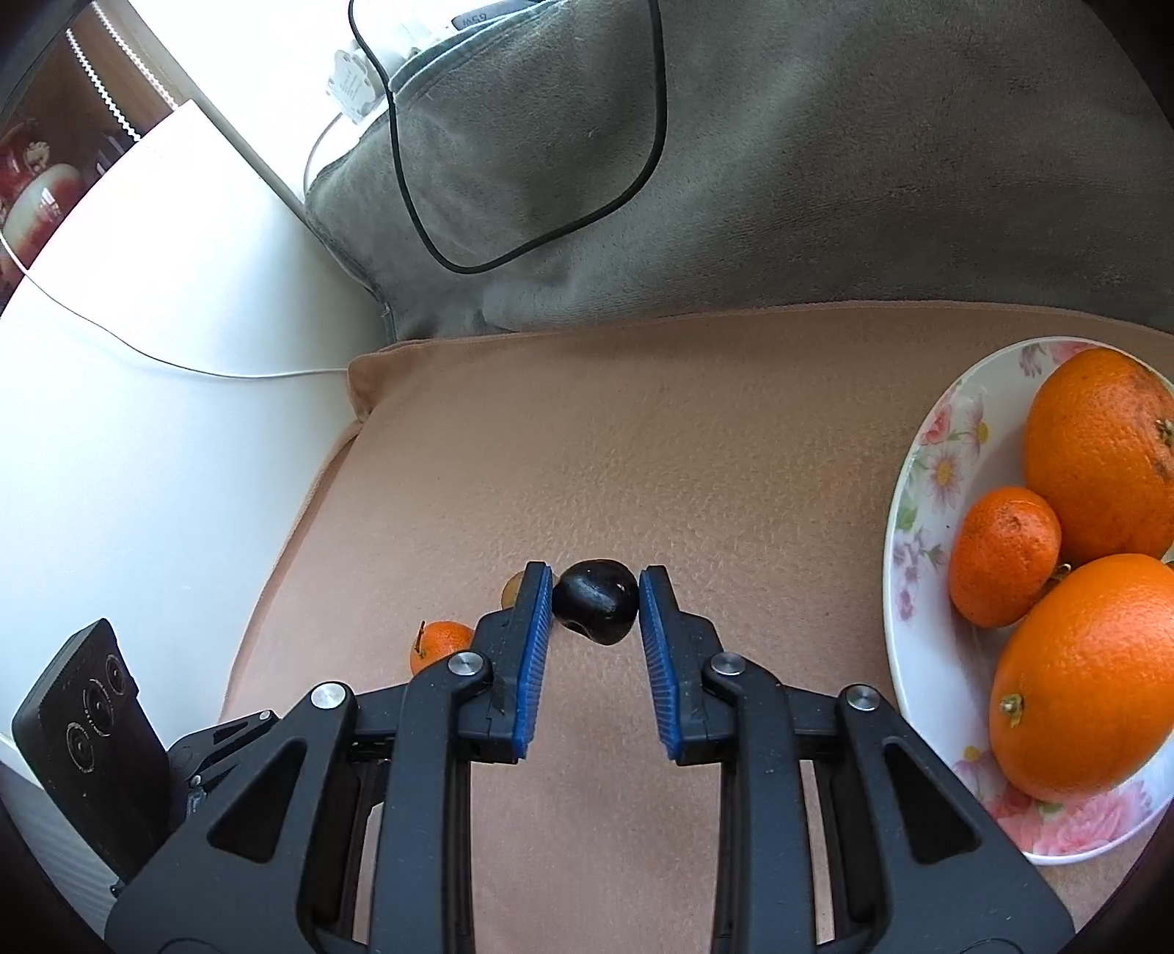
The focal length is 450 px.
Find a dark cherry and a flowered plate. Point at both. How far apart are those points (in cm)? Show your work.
Dark cherry: pixel (596, 597), depth ≈ 11.7 cm
Flowered plate: pixel (968, 452), depth ≈ 11.3 cm
Difference across the image ≈ 13.2 cm
Depth difference = 11.7 - 11.3 = 0.4 cm
Distance = √(difference across the image² + depth difference²) = √(13.2² + 0.4²) = 13.2 cm
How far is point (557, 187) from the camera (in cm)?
19.0
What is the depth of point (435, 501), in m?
0.274
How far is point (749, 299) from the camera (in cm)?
20.0
